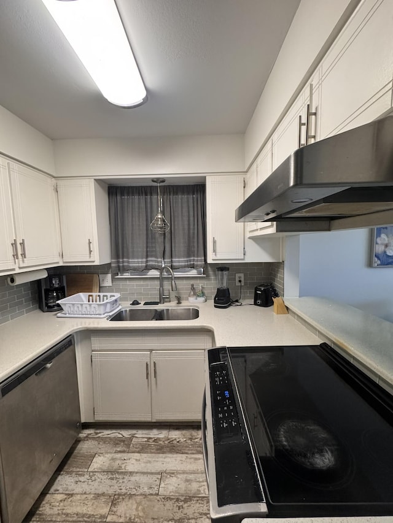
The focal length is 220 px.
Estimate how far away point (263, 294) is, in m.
2.105
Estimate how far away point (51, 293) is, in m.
2.123
